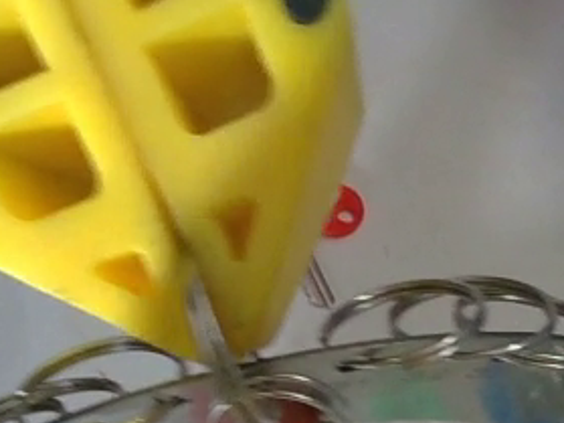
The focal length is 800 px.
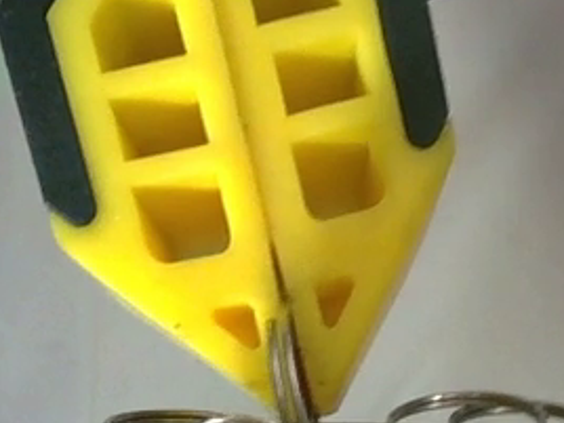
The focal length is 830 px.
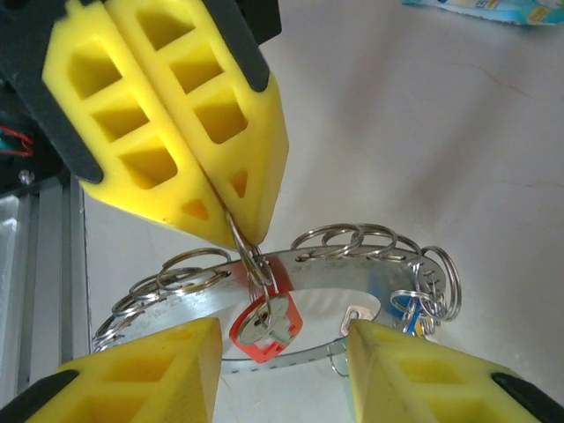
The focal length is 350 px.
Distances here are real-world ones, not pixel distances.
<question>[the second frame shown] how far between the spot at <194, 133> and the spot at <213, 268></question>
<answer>About 0.017 metres apart.</answer>
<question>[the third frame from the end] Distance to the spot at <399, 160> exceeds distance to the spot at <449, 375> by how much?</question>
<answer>My estimate is 0.188 metres.</answer>
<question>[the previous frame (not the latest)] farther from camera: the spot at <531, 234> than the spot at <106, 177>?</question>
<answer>yes</answer>
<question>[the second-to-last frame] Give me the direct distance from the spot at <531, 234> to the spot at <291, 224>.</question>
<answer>Somewhere around 0.248 metres.</answer>
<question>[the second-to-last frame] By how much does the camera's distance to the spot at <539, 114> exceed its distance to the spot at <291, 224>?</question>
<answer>0.268 metres farther.</answer>
